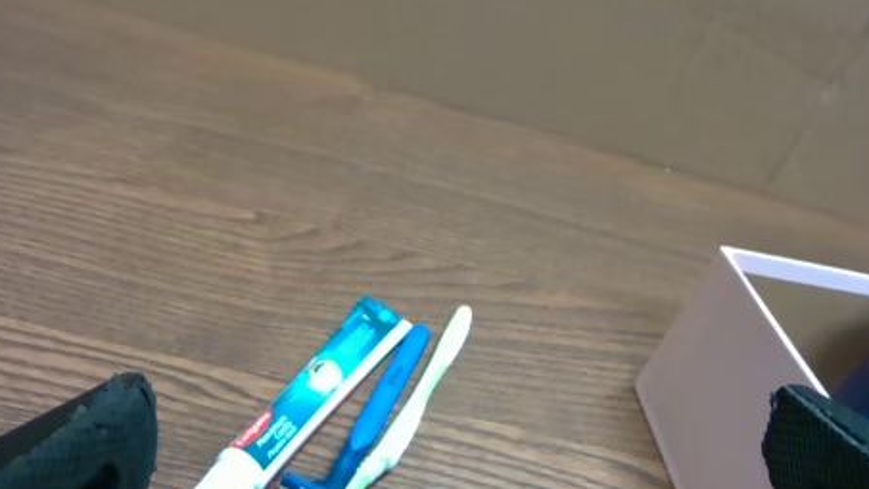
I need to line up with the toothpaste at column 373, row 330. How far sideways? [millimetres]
Left: 47 mm
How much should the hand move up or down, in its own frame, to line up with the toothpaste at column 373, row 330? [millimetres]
Down: 133 mm
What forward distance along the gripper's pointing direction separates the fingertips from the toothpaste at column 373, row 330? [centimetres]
18.2 cm
